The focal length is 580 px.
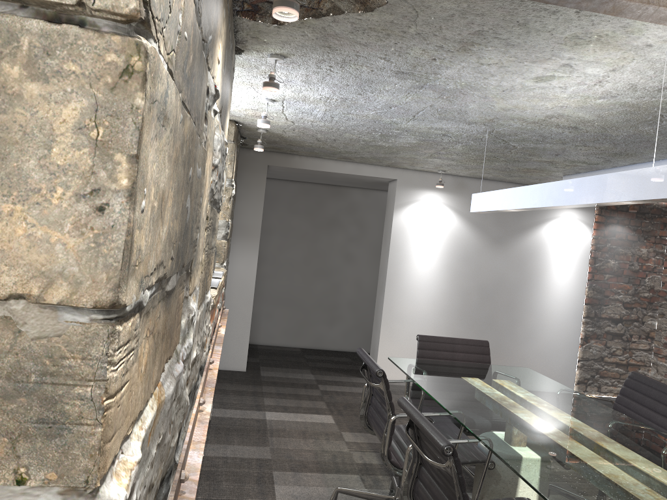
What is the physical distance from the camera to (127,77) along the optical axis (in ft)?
1.81

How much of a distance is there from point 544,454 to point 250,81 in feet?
7.25

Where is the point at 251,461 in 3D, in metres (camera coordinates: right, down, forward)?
(-0.49, 1.26, 3.45)

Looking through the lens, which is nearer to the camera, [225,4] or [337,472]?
[225,4]

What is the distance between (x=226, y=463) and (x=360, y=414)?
37.5 inches

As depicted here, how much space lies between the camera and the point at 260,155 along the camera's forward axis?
555 centimetres

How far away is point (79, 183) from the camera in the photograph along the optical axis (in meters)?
0.55

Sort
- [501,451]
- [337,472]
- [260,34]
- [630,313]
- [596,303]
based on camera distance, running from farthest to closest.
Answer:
[596,303]
[630,313]
[337,472]
[260,34]
[501,451]

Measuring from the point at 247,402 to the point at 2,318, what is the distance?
4252mm

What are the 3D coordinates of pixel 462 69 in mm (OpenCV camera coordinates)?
(548, -764, 2449)

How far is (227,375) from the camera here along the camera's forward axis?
537cm

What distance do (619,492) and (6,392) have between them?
1781mm

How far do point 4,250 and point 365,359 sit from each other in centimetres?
232

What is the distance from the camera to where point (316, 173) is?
593cm

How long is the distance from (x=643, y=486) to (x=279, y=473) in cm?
205

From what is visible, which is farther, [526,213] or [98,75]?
[526,213]

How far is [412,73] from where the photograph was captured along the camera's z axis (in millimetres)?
2586

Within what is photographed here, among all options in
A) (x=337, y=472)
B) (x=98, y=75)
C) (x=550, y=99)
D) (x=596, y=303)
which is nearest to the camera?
(x=98, y=75)

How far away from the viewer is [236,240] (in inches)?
219

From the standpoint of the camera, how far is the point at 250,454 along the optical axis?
11.7ft

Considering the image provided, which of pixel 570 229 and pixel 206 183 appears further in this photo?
pixel 570 229

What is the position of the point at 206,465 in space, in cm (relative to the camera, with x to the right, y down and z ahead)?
(-73, 124, 333)

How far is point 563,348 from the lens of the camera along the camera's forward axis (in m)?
6.12
